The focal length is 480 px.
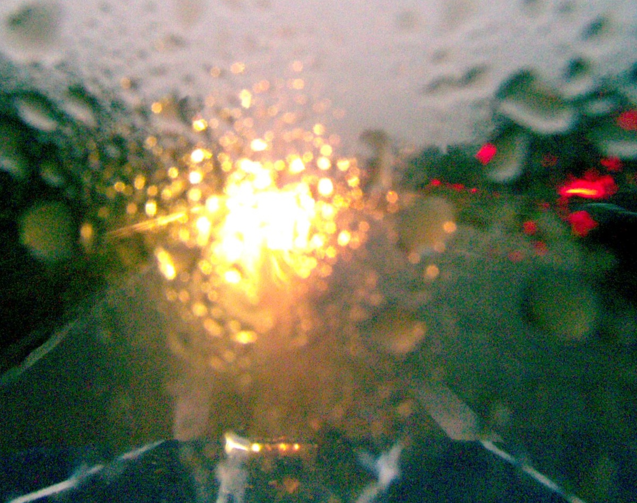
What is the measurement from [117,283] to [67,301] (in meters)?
1.82

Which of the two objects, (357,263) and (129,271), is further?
(357,263)

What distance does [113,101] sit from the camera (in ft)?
147

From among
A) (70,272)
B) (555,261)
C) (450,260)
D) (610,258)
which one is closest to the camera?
(610,258)

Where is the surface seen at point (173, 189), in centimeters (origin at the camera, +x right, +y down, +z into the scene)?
(-1825, -753, 5707)

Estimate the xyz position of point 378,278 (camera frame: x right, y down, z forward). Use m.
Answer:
(1.01, 0.47, 9.37)

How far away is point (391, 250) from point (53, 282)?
28.1 ft

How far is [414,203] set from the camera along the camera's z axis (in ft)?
101

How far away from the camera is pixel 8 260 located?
54.5 feet

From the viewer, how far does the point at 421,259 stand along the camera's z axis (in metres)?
11.7

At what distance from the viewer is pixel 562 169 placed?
70.5 m

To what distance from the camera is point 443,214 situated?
80.0 ft

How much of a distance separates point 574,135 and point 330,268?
74832 millimetres

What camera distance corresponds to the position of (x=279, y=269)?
10587 mm

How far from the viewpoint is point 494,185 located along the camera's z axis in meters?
77.0

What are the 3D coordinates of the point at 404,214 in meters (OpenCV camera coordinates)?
(4.75, -2.30, 29.54)

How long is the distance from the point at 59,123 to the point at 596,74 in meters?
74.5

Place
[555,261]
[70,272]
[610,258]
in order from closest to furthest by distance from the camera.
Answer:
[610,258] → [70,272] → [555,261]

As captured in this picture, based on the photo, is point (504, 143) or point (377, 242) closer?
point (377, 242)

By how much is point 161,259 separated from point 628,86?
168ft

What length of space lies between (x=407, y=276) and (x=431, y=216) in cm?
1641

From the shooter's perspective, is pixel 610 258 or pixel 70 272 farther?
pixel 70 272

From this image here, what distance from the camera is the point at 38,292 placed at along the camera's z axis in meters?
7.60
